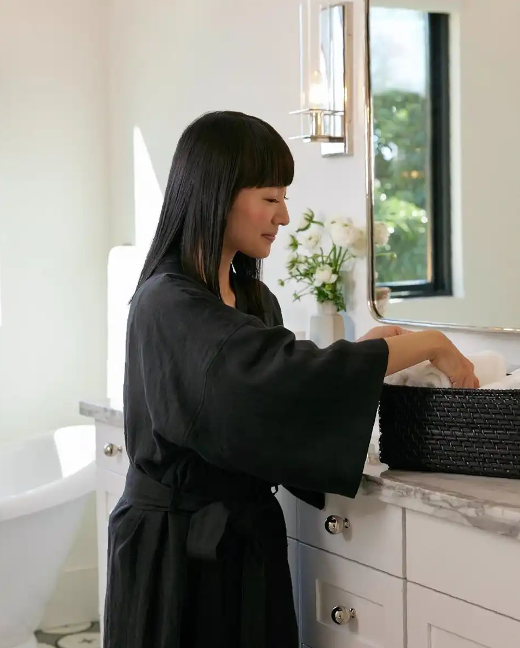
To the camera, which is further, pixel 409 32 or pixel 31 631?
pixel 31 631

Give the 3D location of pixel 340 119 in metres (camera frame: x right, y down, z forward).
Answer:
(0.19, -0.48, 2.15)

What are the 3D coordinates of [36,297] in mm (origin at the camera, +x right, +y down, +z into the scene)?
(-764, -92, 3141)

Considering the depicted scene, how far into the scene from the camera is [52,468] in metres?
2.92

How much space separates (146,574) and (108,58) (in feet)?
7.35

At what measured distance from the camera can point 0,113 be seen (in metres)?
3.05

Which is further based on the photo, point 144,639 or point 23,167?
point 23,167

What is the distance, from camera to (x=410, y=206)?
1972 millimetres

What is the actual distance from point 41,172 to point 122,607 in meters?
1.95

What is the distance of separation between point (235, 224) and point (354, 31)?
85 centimetres

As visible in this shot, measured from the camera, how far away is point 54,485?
8.12ft

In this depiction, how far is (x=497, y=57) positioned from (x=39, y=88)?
1.84 meters

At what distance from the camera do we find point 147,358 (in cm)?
139

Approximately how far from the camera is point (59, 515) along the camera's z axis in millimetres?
2526

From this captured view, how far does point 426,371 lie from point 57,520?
4.67 ft

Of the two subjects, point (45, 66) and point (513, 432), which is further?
point (45, 66)

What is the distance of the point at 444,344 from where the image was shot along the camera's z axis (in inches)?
56.3

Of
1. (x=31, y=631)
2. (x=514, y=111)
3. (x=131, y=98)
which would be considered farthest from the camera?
(x=131, y=98)

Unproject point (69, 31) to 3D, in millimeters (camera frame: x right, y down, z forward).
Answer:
(-656, -1008, 3167)

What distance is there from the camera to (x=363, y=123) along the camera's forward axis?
2.13 meters

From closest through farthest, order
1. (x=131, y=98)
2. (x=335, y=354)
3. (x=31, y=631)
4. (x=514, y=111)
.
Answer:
(x=335, y=354), (x=514, y=111), (x=31, y=631), (x=131, y=98)

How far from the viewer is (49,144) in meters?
3.15

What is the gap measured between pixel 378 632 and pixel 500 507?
1.19 ft
